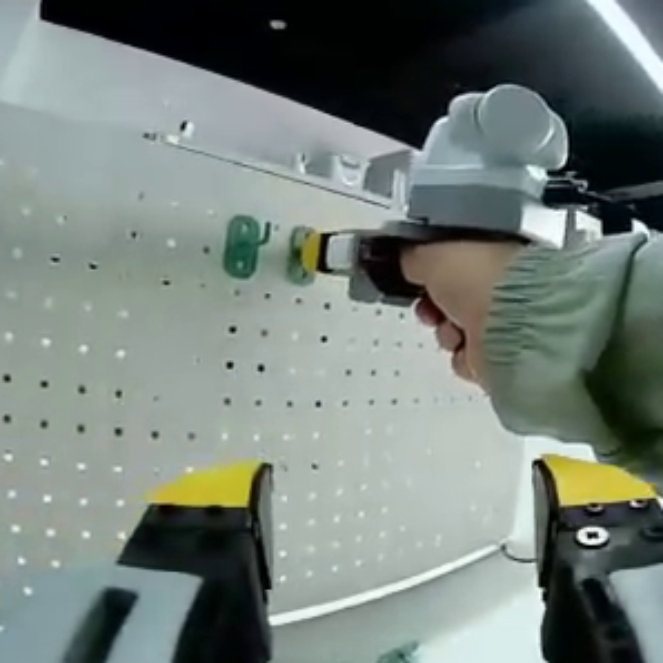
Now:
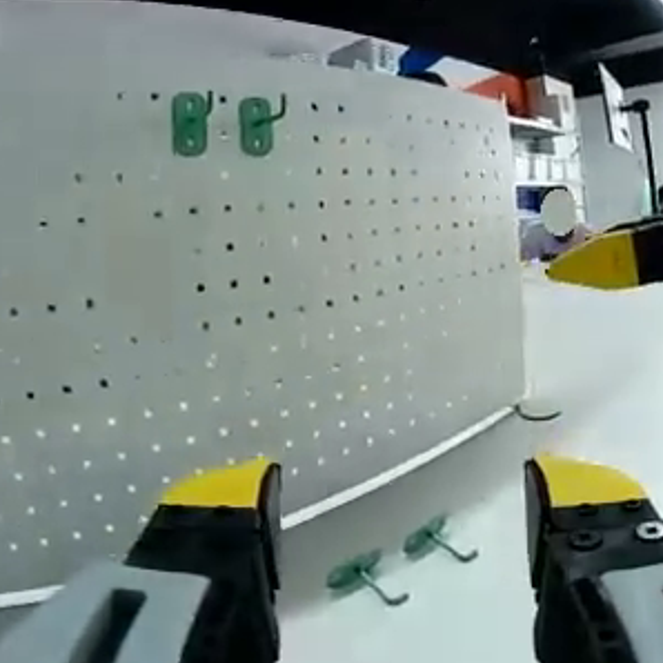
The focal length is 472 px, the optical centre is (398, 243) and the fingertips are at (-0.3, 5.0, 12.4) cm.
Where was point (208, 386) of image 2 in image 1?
[194, 456]
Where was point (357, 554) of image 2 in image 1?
out of view
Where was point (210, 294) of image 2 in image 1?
[205, 370]
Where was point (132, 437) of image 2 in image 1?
[115, 494]
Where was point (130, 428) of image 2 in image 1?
[114, 484]
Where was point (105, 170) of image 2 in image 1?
[126, 226]
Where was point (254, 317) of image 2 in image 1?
[243, 401]
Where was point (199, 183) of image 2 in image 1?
[212, 260]
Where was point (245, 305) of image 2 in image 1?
[237, 388]
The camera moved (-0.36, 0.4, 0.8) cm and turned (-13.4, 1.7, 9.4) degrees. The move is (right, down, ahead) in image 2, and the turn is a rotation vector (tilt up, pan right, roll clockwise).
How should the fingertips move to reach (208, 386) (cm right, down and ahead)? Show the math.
Match in image 1: (194, 456)
Lens distortion: too large to triangulate
Depth ≈ 29.2 cm
Right of the camera ≈ -12.9 cm
Down from the camera ≈ 9.7 cm
From the fingertips = (right, down, depth) - fingertips = (-12.9, 9.7, 29.2) - (-0.3, 5.0, 12.4) = (-12.6, 4.7, 16.8) cm
Would the fingertips close on that exact spot? no
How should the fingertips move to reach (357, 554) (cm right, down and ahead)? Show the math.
Match in image 1: out of view, so can't triangulate
Depth ≈ 28.7 cm
Right of the camera ≈ -3.0 cm
Down from the camera ≈ 22.5 cm
From the fingertips = (right, down, depth) - fingertips = (-3.0, 22.5, 28.7) - (-0.3, 5.0, 12.4) = (-2.7, 17.5, 16.3) cm
Would the fingertips close on that exact spot? no
